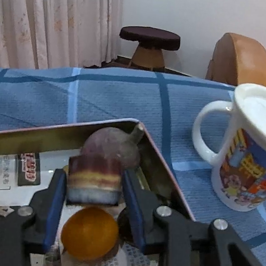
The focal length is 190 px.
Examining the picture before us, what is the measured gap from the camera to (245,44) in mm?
959

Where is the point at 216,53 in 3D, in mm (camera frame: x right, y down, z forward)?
(803, -712, 1577)

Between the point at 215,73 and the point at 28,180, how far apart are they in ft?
5.35

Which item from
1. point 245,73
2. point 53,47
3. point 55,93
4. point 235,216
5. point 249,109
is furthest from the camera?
point 53,47

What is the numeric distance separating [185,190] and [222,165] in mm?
43

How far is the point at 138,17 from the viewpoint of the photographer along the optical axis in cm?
210.2

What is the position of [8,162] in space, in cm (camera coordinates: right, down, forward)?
(-12.1, 3.1, 16.1)

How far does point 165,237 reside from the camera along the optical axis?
0.07m

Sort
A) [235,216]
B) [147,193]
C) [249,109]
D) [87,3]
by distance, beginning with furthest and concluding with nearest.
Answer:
1. [87,3]
2. [235,216]
3. [249,109]
4. [147,193]

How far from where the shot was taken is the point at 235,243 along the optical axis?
0.205 feet

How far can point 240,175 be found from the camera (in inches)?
5.72

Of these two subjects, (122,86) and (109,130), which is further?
(122,86)

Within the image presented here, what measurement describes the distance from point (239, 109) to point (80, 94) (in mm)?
160

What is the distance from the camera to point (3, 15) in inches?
33.89

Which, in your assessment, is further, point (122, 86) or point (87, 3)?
point (87, 3)

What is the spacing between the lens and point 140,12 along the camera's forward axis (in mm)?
2058

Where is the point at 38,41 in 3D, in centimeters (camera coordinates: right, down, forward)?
(-66.0, -67.7, 117.3)

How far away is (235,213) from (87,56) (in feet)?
6.70

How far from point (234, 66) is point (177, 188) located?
1.04m

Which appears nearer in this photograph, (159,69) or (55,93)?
(55,93)

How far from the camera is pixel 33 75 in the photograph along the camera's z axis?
0.689 feet

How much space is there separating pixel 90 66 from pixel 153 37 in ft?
2.63

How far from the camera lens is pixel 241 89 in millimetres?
153
